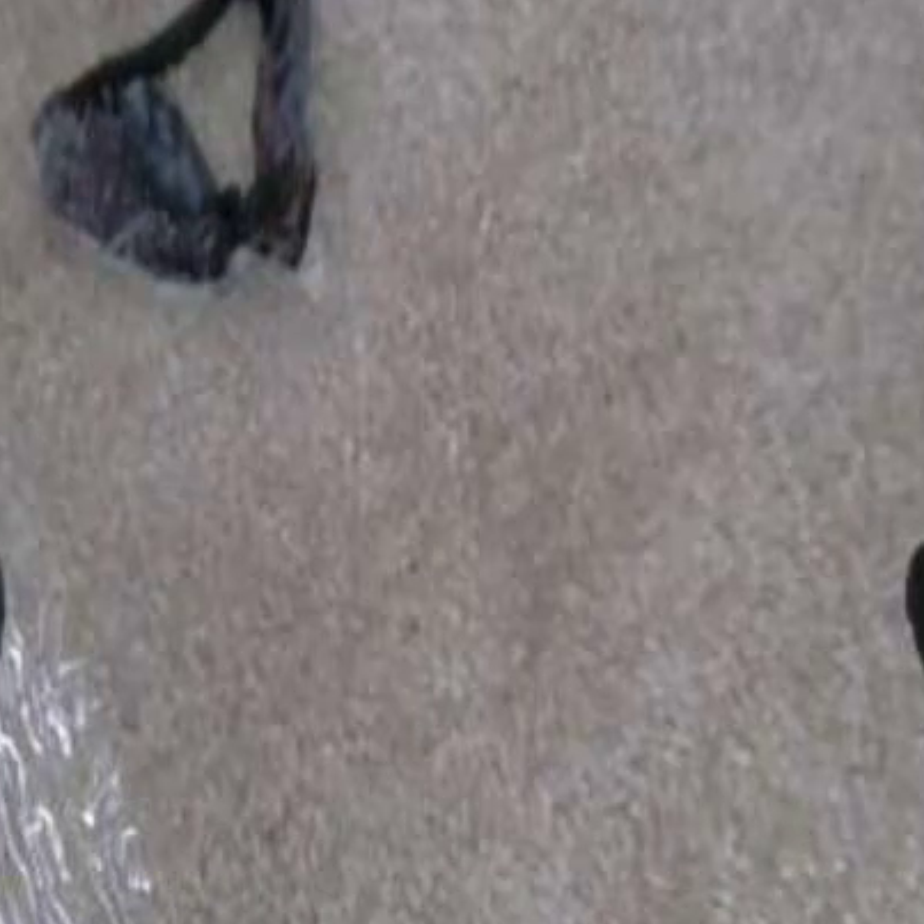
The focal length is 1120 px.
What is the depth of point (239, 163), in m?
0.227
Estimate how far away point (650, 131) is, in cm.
22.4
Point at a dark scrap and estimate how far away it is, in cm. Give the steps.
Pixel: (129, 179)
Opposite edges: (41, 106), (309, 99)
Size in the image = sqrt((309 - 41)^2 + (106 - 99)^2) = 268 px
Actual size: about 5.4 cm
Distance = focal length * actual size / size in the image = 1120 * 5.4 / 268 = 22.6 cm
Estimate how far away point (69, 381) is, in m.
0.231
